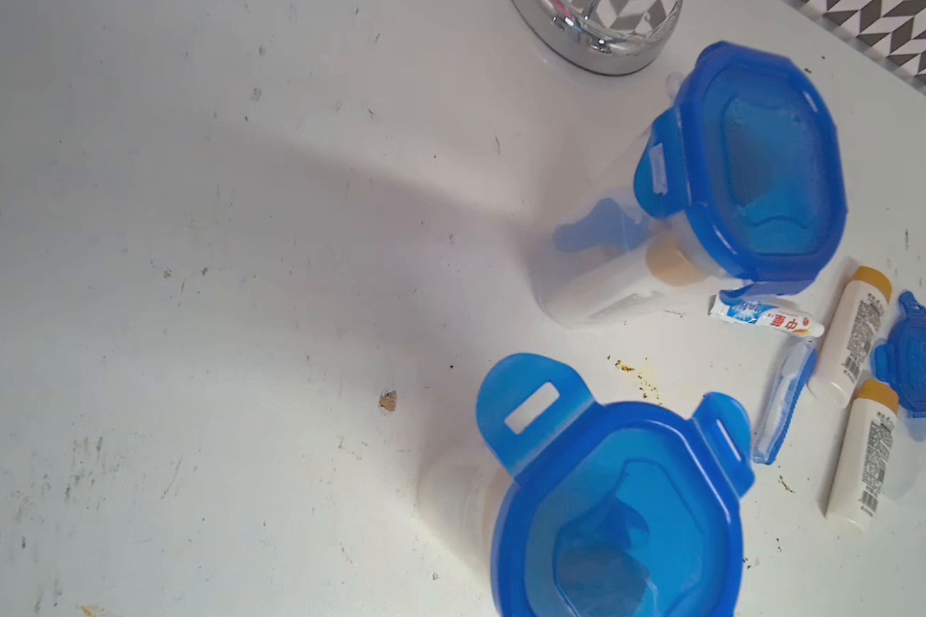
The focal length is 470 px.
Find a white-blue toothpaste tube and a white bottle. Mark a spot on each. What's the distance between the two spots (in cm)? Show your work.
White-blue toothpaste tube: at (777, 316), depth ≈ 36.2 cm
White bottle: at (856, 325), depth ≈ 38.6 cm
Difference across the image ≈ 7.8 cm
Depth difference = 38.6 − 36.2 = 2.4 cm
Total distance = √(difference across the image² + depth difference²) = √(7.8² + 2.4²) = 8.2 cm
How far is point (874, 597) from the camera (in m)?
0.399
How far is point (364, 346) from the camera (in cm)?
25.5
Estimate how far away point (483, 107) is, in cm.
29.7
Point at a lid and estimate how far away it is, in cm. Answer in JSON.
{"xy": [739, 162], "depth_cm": 17.3}
